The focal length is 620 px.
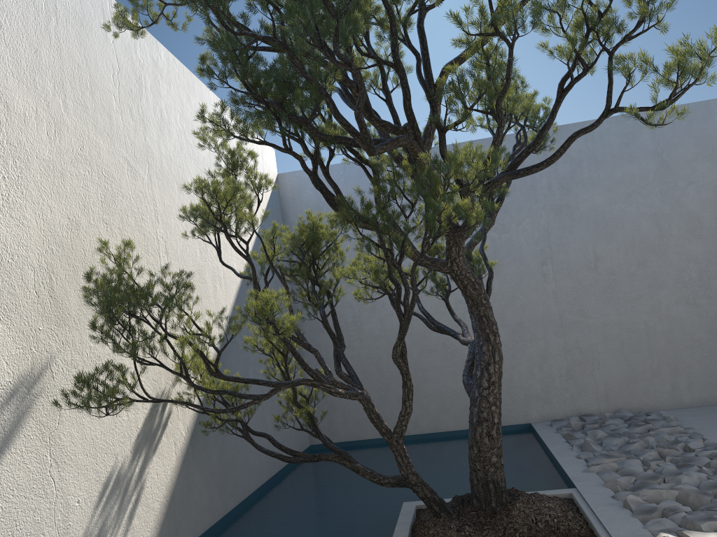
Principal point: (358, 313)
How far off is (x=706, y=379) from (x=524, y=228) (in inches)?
83.9

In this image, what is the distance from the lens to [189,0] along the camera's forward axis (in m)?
1.98

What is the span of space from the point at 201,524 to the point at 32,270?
6.03 feet

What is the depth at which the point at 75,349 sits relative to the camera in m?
2.63

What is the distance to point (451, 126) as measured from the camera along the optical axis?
8.45 ft

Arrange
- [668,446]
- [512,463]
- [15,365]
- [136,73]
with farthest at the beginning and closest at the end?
[512,463]
[668,446]
[136,73]
[15,365]

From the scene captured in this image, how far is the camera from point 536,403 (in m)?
5.84

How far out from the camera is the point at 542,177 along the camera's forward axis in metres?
5.86

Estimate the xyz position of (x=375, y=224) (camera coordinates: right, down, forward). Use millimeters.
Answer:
(71, -366, 2553)

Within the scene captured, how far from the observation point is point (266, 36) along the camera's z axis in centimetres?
215

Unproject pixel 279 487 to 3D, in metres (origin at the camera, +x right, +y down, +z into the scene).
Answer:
(-0.60, 1.32, 4.70)

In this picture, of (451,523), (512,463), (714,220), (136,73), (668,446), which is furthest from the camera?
(714,220)

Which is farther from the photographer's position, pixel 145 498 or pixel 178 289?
pixel 145 498

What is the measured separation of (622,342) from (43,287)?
16.2 ft

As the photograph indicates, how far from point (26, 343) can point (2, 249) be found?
0.36m

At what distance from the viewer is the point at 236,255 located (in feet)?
15.6

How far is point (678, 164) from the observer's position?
567 centimetres

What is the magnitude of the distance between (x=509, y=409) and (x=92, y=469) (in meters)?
4.14

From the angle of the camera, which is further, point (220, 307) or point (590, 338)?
point (590, 338)

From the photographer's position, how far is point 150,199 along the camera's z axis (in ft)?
11.4

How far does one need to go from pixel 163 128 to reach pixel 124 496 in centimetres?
218

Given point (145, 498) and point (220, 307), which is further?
point (220, 307)

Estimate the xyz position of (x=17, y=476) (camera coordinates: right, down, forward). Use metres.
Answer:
(-1.21, 0.58, 2.20)
